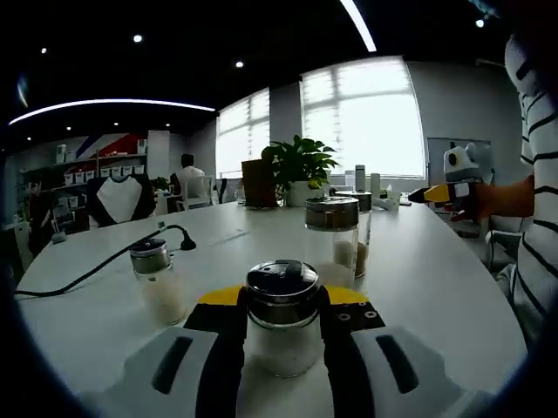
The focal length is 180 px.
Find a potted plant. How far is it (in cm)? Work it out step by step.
Location: (299, 163)
Edges: (275, 179), (330, 154)
Apparent span = sqrt((330 - 275)^2 + (179 - 154)^2) = 60 px
Actual span ≈ 30.8 cm
Distance from the camera = focal length * actual span / apparent span = 180 * 30.8 / 60 = 92.4 cm
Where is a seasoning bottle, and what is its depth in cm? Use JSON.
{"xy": [332, 217], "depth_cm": 15.3}
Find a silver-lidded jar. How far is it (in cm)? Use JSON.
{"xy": [283, 341], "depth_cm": 13.5}
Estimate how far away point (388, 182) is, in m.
2.048
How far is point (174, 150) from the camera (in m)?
4.470
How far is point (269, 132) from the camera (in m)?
3.041
